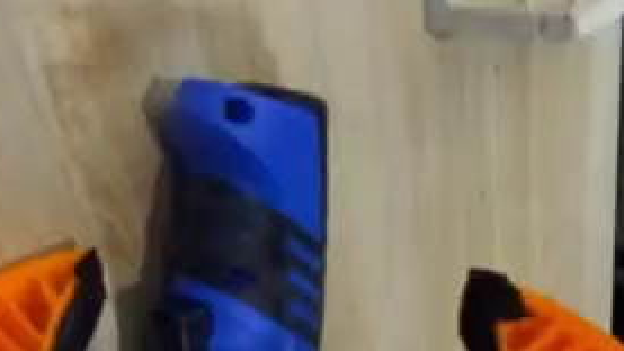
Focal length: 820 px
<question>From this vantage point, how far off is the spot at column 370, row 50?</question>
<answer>27.4 cm.</answer>
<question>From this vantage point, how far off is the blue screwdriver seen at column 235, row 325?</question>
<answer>20.0 cm.</answer>
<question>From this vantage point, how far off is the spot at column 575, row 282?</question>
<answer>45.7 cm.</answer>
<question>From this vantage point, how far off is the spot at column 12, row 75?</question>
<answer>17.8 cm.</answer>
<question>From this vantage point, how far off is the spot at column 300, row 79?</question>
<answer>25.0 cm.</answer>
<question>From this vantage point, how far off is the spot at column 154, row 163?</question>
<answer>21.2 cm.</answer>
